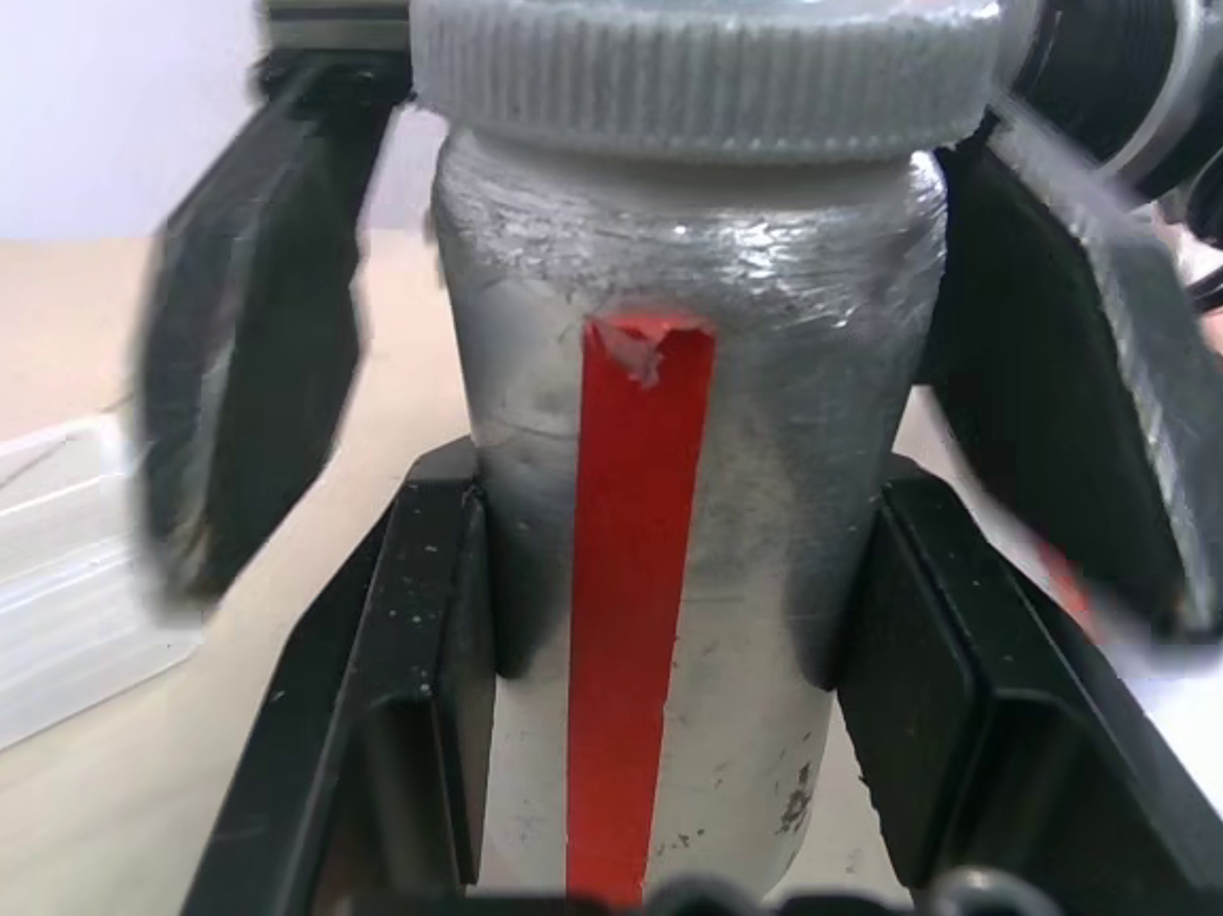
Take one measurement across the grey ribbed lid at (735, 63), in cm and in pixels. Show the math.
Real span: about 4.2 cm
Endpoints: (413, 53), (993, 71)
Span in pixels = sqrt((993 - 413)^2 + (71 - 53)^2) = 580 px
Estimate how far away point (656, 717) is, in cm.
7.6
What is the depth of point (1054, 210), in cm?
6.5
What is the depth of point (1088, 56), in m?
0.175
